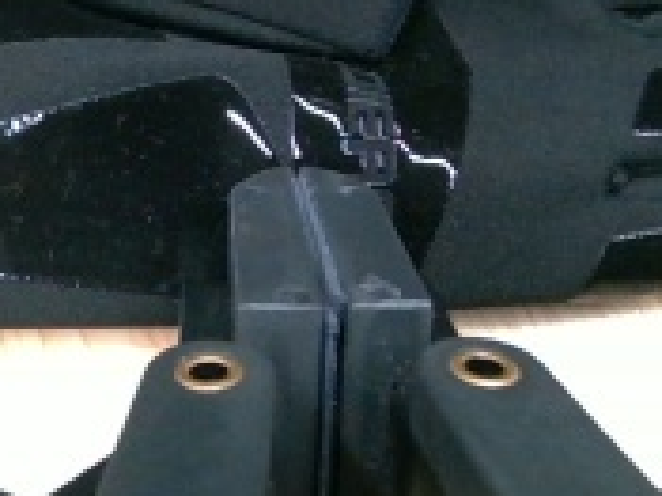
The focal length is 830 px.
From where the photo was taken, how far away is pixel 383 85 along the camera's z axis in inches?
4.71

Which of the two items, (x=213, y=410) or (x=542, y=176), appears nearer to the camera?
(x=213, y=410)

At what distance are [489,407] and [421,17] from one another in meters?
0.080

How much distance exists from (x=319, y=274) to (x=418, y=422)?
0.059 feet

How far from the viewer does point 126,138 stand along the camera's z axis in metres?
0.111

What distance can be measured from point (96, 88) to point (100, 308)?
3.2cm

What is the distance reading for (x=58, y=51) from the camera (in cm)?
11.7

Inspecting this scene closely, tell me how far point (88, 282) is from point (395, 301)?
47 mm

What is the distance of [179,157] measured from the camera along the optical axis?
0.366ft

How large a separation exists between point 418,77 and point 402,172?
0.017m

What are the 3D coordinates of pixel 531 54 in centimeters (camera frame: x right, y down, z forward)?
(3.0, -2.9, 12.5)

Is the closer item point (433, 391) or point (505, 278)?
point (433, 391)

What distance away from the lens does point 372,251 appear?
0.282 ft

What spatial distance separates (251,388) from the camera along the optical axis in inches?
2.63

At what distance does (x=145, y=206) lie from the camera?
0.110 meters

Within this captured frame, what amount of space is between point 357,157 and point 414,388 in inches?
1.88

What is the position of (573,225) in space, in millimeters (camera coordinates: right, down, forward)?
(33, -3, 117)

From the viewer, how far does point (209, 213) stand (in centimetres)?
11.1

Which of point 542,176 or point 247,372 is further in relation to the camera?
point 542,176

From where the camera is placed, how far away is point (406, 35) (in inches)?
5.00

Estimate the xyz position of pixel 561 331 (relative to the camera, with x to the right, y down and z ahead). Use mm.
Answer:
(31, 11, 118)
